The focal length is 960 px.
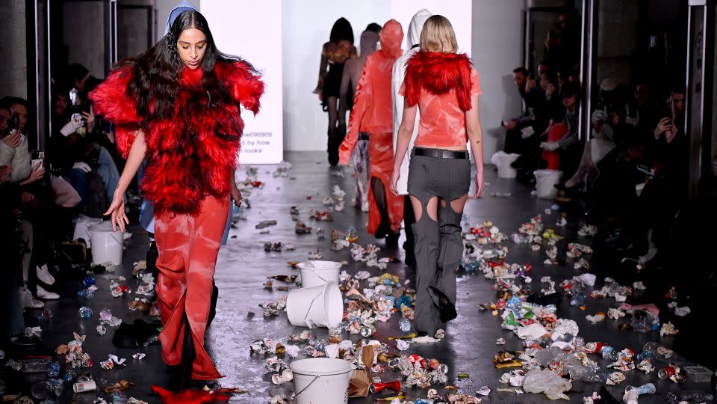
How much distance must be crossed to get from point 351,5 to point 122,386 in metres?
14.1

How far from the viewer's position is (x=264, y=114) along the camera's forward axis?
50.9 ft

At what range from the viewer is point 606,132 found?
10023mm

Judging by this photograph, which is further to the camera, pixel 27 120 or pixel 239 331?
pixel 27 120

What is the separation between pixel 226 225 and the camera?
4012mm

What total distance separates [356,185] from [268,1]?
6.79m

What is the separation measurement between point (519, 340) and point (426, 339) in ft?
1.56

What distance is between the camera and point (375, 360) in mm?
4418

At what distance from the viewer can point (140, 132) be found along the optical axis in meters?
3.80

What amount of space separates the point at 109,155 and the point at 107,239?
2229 mm

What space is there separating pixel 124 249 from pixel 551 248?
3.34 meters

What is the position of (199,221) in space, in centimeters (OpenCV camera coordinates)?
(-65, 8, 386)

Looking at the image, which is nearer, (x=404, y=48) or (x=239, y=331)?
(x=239, y=331)

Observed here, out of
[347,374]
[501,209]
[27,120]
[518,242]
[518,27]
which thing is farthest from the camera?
[518,27]

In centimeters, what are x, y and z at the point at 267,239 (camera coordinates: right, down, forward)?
(-75, 31, 789)

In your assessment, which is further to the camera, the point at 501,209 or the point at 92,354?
the point at 501,209

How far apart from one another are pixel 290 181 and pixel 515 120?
3.61 metres

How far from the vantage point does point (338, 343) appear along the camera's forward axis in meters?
4.67

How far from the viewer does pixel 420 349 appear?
464 centimetres

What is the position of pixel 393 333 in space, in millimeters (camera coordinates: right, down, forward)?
(179, 677, 4930)

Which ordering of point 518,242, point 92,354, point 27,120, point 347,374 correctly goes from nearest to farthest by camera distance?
point 347,374 → point 92,354 → point 27,120 → point 518,242

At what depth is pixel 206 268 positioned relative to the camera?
387 centimetres

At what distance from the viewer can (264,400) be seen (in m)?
3.87
